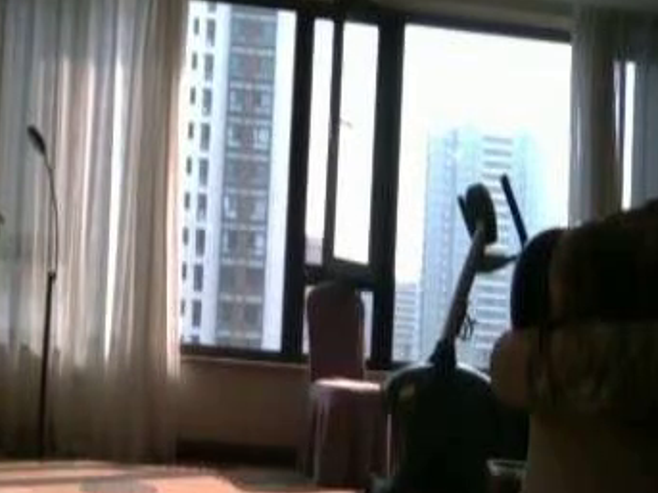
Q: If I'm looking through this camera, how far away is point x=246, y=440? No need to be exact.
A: 148 inches.
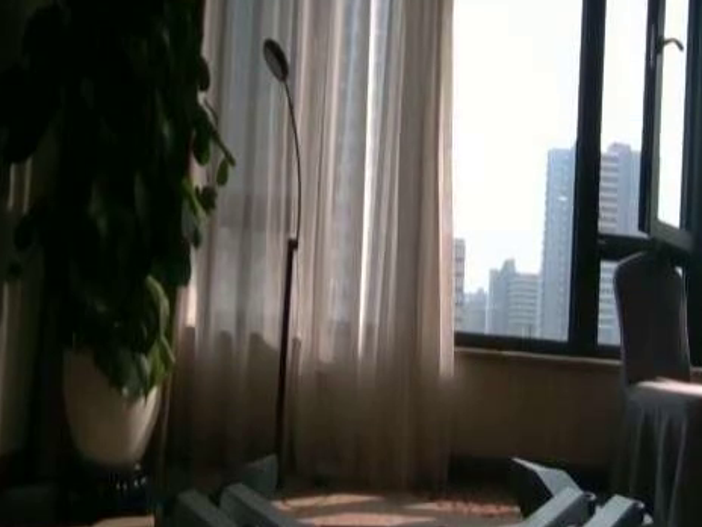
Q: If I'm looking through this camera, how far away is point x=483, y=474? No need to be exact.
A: 90 inches.
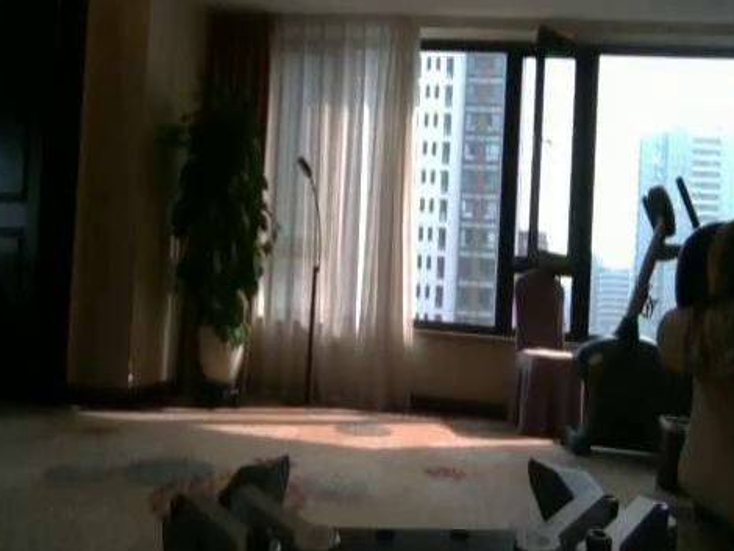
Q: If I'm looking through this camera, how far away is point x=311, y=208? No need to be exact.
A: 162 inches.
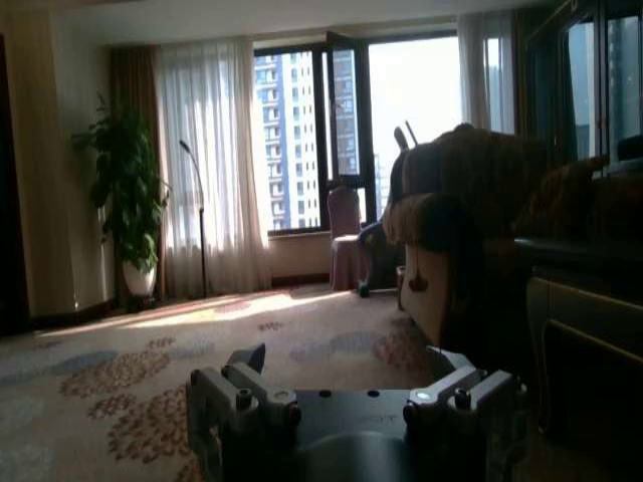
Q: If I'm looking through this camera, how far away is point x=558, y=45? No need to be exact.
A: 132 inches.
